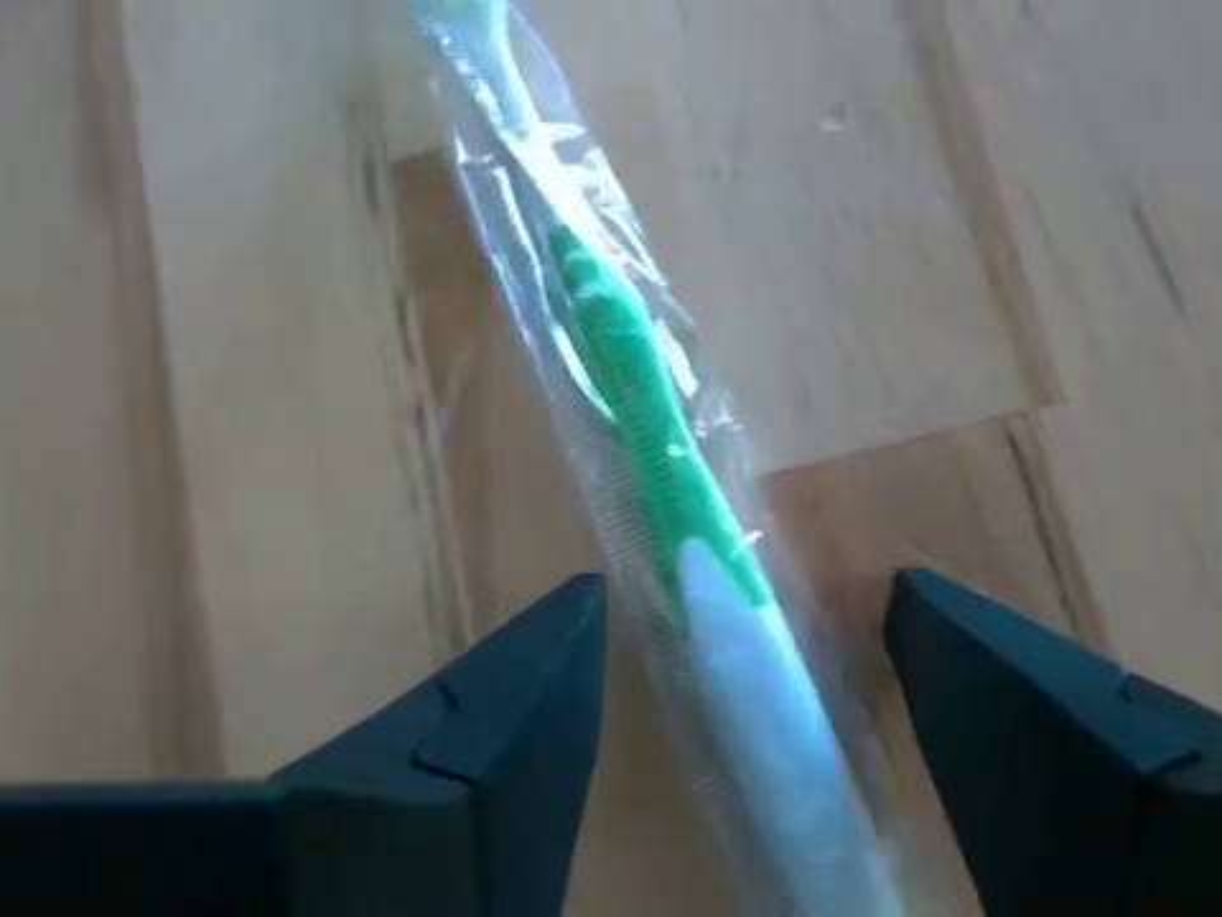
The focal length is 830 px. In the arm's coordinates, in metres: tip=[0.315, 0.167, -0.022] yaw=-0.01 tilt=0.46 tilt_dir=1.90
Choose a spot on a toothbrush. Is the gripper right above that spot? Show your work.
Toothbrush: pixel (810, 826)
Where the gripper would land: (769, 598)
Error right in the image ≈ 0.006 m
Error up in the image ≈ -0.021 m
Image right, in the arm's axes = (cos(yaw), sin(yaw)) = (cos(-0.01), sin(-0.01)) = (1.000, -0.010)
Image up, in the arm's axes = (-sin(yaw), cos(yaw)) = (0.010, 1.000)
Move = error right · image right + error up · image up = 0.006 · (1.000, -0.010) + (-0.021) · (0.010, 1.000) = (0.006, -0.021) m
Target = tip + move = (0.315, 0.167) + (0.006, -0.021) = (0.321, 0.146) m
Length of the move = √(0.006² + (-0.021)²) = 0.022 m
Lined up (within 0.02 m)? 0.022 ≥ 0.02, so no
